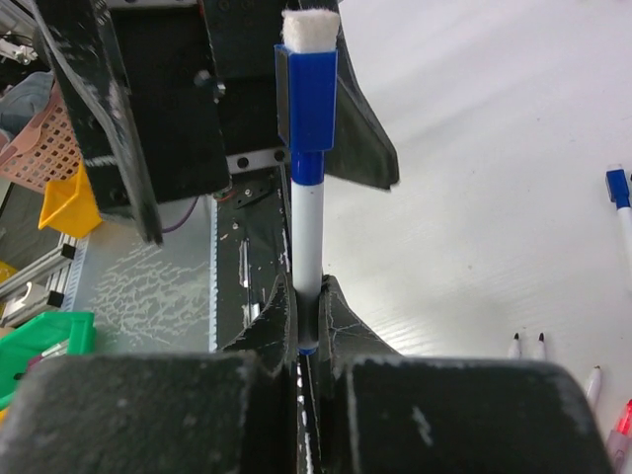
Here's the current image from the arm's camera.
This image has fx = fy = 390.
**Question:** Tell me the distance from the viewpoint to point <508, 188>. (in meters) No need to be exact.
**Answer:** 0.37

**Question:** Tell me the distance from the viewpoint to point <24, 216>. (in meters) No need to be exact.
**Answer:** 3.40

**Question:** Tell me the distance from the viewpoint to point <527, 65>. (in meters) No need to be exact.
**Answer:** 0.42

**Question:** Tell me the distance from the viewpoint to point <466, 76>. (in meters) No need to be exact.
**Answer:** 0.46

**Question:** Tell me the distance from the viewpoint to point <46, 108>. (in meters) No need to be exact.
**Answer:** 0.76

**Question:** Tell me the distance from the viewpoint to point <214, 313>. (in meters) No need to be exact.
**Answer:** 0.50

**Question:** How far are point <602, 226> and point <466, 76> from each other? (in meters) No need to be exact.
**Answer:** 0.24

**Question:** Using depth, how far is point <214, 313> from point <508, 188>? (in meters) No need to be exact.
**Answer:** 0.37

